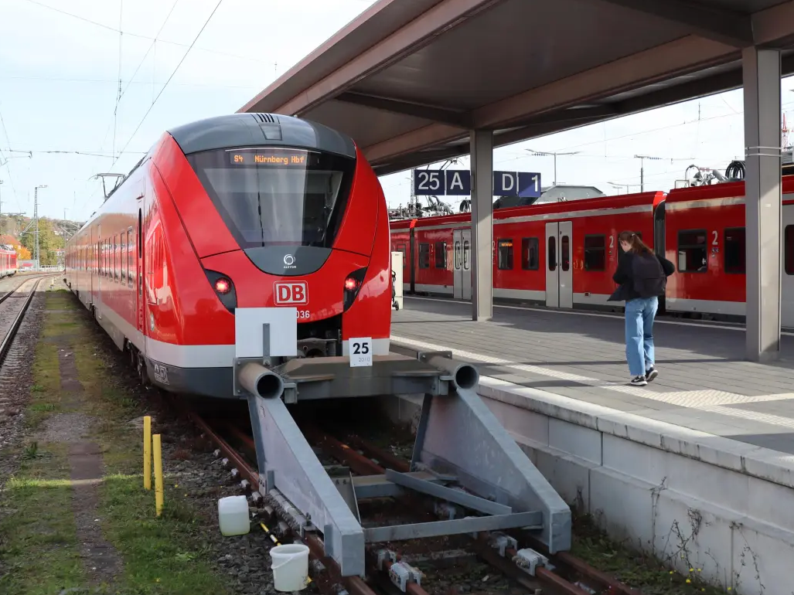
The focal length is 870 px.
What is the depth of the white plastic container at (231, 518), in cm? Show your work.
Edges: (233, 495), (233, 536)
True size ≈ 29.1 cm
Apparent size = 536 - 495 = 41 px
Distance = focal length · true size / apparent size = 870 · 29.1 / 41 = 617.5 cm
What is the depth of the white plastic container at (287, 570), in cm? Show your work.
Edges: (289, 543), (289, 592)
True size ≈ 29.3 cm
Apparent size = 592 - 543 = 49 px
Distance = focal length · true size / apparent size = 870 · 29.3 / 49 = 520.2 cm
